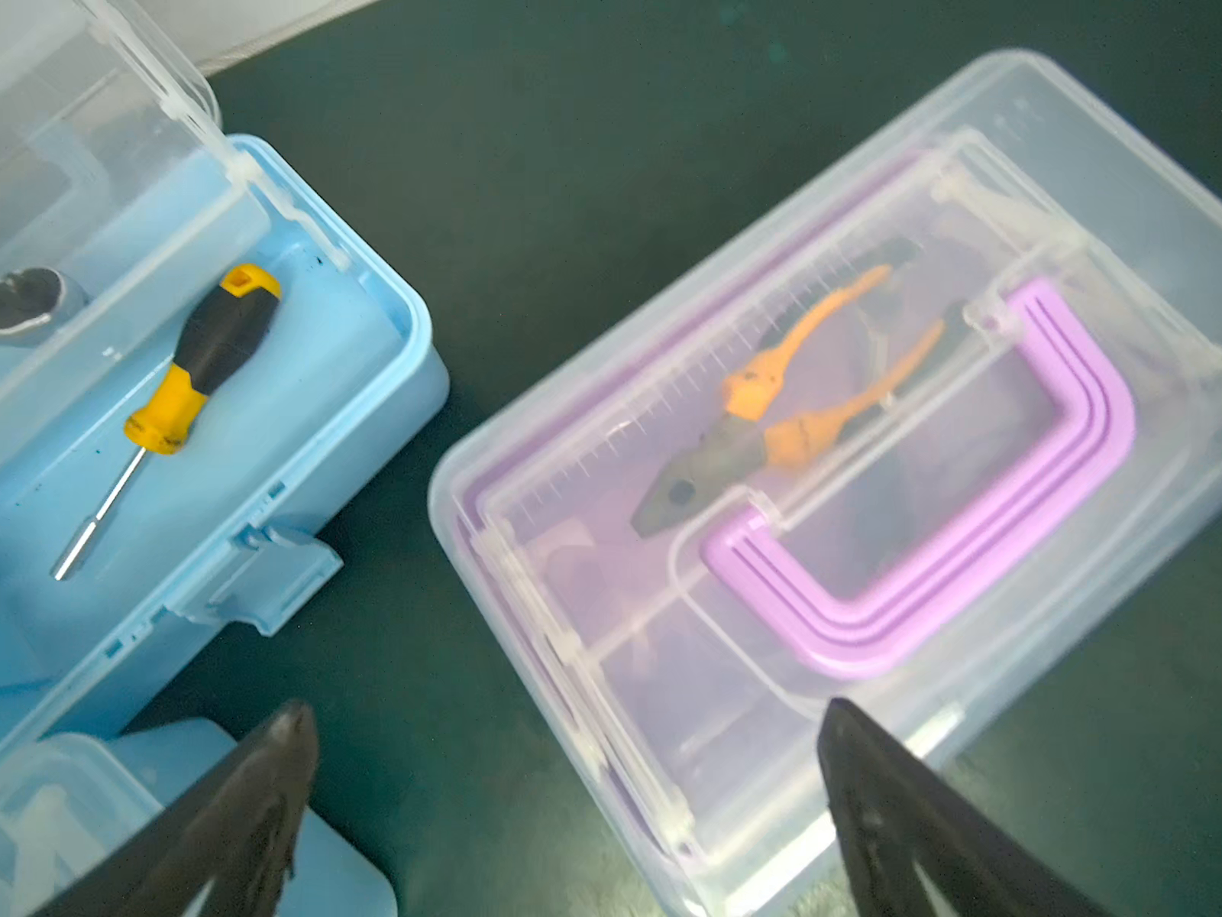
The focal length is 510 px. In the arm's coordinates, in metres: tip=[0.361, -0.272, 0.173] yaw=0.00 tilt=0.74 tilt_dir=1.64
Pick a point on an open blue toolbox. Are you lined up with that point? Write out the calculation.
Open blue toolbox: pixel (331, 460)
Going straight down, the gripper lands at: (587, 649)
Offset right in the image ≈ -0.109 m
Offset up in the image ≈ 0.076 m
Image right, in the arm's axes = (cos(yaw), sin(yaw)) = (cos(0.00), sin(0.00)) = (1.000, 0.000)
Image up, in the arm's axes = (-sin(yaw), cos(yaw)) = (0.000, 1.000)
Move = offset right × image right + offset up × image up = -0.109 × (1.000, 0.000) + 0.076 × (0.000, 1.000) = (-0.109, 0.076) m
Target = tip + move = (0.361, -0.272) + (-0.109, 0.076) = (0.252, -0.196) m
Length of the move = √((-0.109)² + 0.076²) = 0.133 m
Lined up (within 0.02 m)? 0.133 ≥ 0.02, so no
